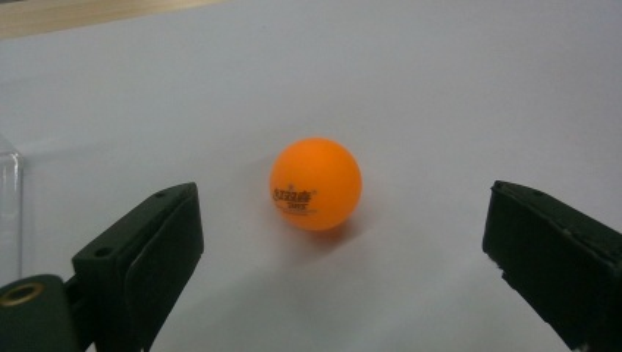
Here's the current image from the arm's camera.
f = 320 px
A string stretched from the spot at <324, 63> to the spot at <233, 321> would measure 6.9 in.
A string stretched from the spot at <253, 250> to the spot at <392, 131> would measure 4.3 in.
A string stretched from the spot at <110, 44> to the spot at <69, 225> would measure 5.5 in.
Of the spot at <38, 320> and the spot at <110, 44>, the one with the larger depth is the spot at <110, 44>.
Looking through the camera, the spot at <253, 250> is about 5.6 in away.
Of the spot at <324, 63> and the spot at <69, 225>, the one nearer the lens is the spot at <69, 225>.
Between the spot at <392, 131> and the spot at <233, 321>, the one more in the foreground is the spot at <233, 321>.
